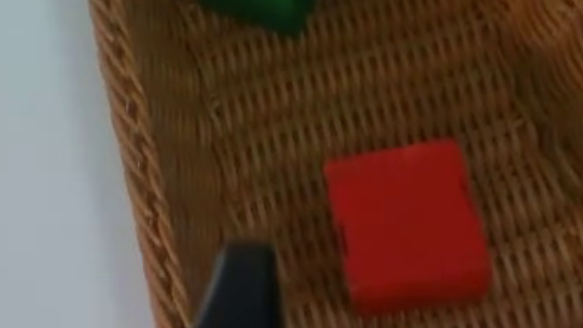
**Question:** If you measured straight from the red cube located at (415, 253) to the basket located at (467, 22) with a ruler, what would you get?
1: 5.2 cm 2: 12.8 cm 3: 8.2 cm
**Answer:** 2

**Question:** Could you figure out which of the red cube and the basket is farther away?
1: the red cube 2: the basket
**Answer:** 2

**Question:** Let's figure out how wide the red cube is.
1: 9.8 cm 2: 2.4 cm 3: 4.8 cm
**Answer:** 3

